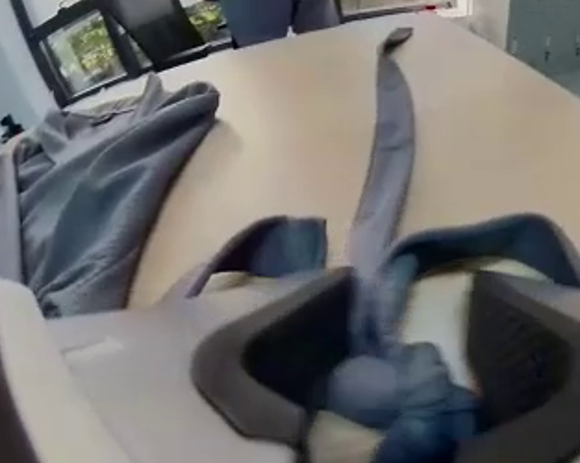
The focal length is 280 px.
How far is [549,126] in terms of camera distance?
0.401ft

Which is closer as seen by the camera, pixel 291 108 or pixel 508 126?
pixel 508 126

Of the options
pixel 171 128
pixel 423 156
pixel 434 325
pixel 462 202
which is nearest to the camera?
pixel 434 325

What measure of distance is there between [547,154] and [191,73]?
0.473 metres

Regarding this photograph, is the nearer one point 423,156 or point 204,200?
point 423,156

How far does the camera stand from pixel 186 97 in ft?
0.806

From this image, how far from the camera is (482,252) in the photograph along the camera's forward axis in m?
0.105

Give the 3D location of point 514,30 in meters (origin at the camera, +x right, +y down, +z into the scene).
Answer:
(1.133, -1.043, 0.877)

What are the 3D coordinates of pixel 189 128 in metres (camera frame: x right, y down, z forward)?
(-0.090, -0.081, 0.244)

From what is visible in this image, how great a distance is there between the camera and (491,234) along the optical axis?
0.099m

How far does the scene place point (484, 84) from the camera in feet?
0.561

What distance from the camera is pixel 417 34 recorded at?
0.275 m

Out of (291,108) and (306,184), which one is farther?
(291,108)

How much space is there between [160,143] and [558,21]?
1972mm

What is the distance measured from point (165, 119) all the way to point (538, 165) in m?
0.275

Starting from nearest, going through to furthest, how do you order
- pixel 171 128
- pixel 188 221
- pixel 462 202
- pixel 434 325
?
pixel 434 325 → pixel 462 202 → pixel 188 221 → pixel 171 128

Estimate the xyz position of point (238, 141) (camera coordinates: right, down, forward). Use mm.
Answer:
(-45, -70, 233)

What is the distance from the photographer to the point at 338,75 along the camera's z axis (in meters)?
0.257

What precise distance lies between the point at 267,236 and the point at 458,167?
0.111 m

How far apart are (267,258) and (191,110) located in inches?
6.57

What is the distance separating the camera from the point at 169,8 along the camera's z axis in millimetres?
1235

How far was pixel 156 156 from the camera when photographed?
22.2 centimetres

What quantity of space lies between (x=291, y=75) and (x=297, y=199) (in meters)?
0.192
